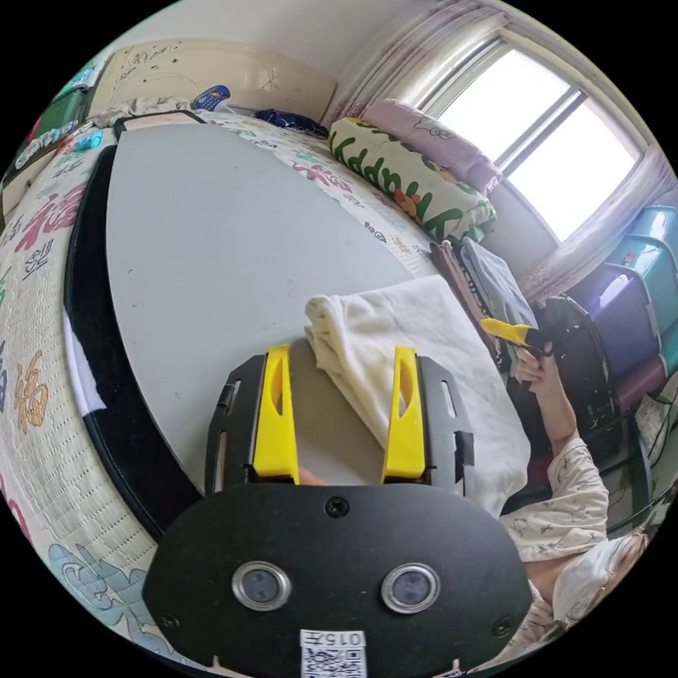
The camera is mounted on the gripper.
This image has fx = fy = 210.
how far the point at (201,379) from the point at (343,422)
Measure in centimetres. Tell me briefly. 19.4 cm or so.
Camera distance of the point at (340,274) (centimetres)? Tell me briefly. 45.3 cm or so.
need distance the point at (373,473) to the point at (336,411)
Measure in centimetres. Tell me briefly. Best guess: 10.6 cm.
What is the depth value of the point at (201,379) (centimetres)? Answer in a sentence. It's 21.9 cm away.
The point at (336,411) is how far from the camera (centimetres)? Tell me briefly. 28.4 cm.
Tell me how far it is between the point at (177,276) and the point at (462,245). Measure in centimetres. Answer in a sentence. They're about 111.3 cm apart.
